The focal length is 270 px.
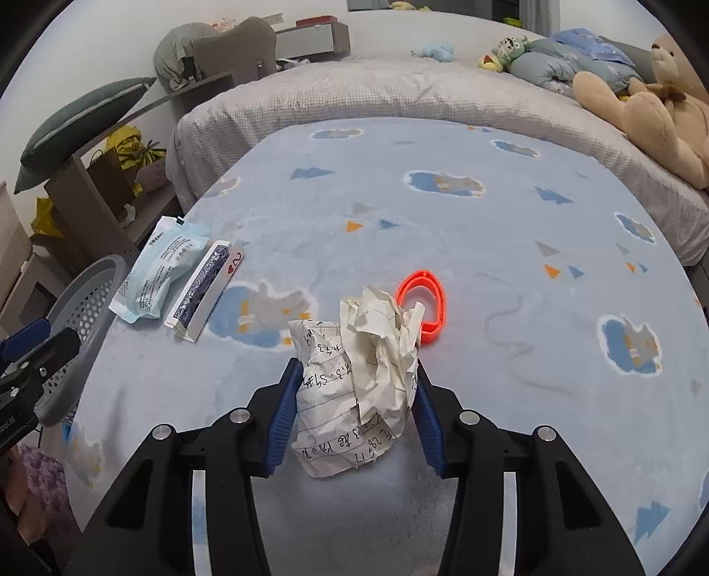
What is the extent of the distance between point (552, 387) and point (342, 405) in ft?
0.420

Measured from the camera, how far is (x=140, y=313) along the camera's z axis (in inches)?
6.93

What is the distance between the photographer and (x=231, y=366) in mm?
157

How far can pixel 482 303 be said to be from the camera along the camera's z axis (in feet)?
0.556

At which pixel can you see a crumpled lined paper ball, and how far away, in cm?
(359,381), 9.8 cm

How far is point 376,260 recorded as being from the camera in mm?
201

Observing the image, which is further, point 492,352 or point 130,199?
point 130,199

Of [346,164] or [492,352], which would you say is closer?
[492,352]

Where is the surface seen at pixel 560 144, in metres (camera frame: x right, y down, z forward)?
(0.411, -0.306, 0.361)

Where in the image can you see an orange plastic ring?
(423,305)

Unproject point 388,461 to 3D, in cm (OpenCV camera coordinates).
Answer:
(1.7, 8.2, 11.7)

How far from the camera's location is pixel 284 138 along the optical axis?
1.321ft

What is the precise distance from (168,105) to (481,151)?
1.803 metres

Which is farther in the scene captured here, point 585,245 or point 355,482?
point 585,245

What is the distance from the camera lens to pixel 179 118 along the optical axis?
3.898 ft

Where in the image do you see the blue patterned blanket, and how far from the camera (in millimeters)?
(443, 222), 223 millimeters

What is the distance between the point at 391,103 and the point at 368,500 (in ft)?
1.788

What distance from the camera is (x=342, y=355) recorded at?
0.108 m

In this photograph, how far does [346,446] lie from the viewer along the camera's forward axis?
9.8 cm

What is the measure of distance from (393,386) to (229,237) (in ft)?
0.719
